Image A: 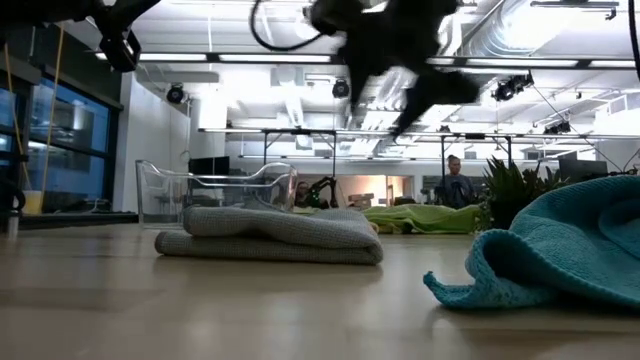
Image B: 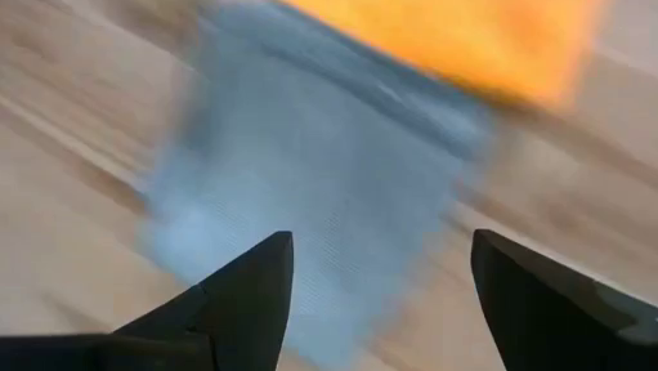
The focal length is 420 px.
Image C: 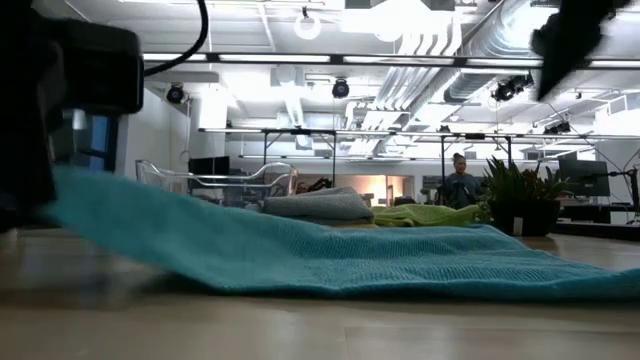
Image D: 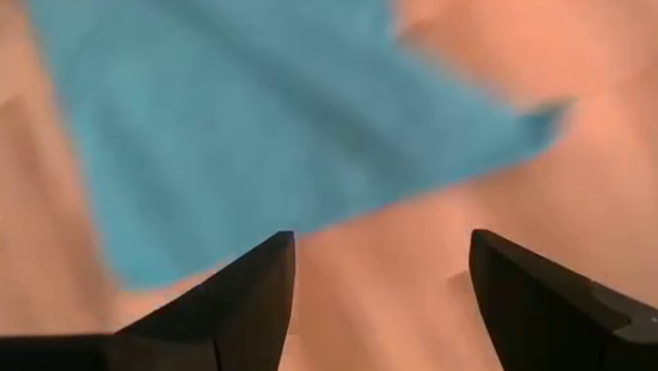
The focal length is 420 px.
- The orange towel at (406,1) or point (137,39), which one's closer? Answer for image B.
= orange towel at (406,1)
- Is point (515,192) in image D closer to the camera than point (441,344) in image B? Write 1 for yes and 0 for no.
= 0
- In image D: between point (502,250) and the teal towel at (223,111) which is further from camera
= teal towel at (223,111)
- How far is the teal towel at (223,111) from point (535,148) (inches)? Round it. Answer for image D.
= 7
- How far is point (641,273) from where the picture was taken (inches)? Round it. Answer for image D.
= 9
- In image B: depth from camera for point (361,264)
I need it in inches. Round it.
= 9
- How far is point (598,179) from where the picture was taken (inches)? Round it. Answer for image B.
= 7
